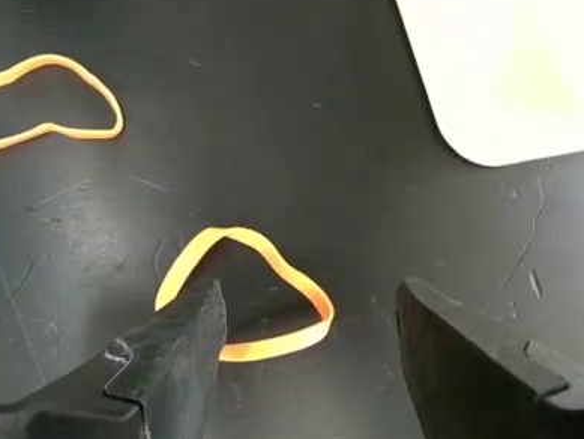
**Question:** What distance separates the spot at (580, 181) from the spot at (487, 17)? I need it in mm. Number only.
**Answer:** 79

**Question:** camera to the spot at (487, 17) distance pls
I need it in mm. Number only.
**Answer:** 206

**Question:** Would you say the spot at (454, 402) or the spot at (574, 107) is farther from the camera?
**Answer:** spot at (574, 107)

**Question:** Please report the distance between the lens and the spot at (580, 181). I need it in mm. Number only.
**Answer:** 211

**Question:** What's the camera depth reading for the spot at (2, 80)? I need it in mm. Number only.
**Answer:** 178

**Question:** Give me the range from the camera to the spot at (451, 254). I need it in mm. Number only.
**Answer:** 200

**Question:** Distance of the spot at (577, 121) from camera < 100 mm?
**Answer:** no

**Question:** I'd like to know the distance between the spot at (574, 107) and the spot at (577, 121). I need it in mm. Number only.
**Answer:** 6

